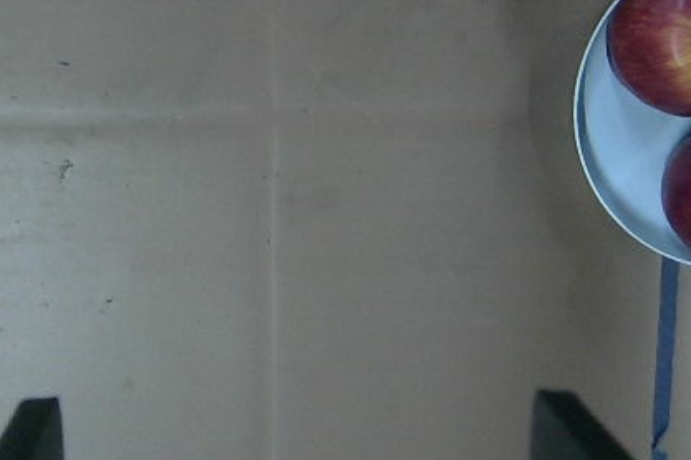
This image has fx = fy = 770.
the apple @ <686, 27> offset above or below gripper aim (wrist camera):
Up 0.089 metres
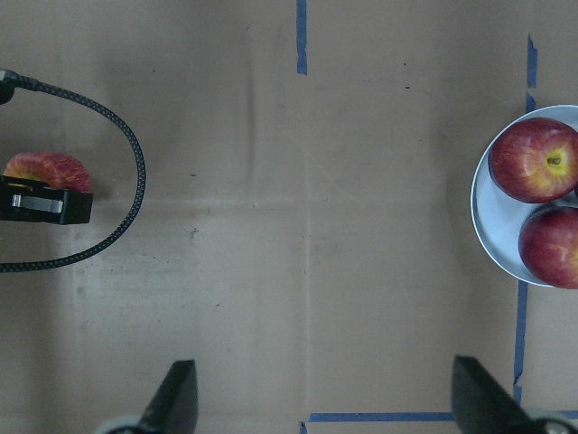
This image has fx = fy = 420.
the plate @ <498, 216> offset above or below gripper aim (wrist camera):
Up 0.032 metres
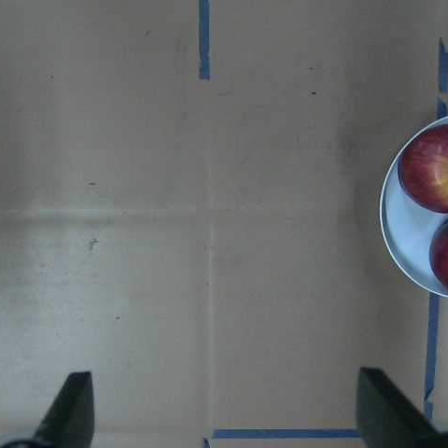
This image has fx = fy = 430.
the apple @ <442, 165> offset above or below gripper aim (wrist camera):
Up 0.086 metres
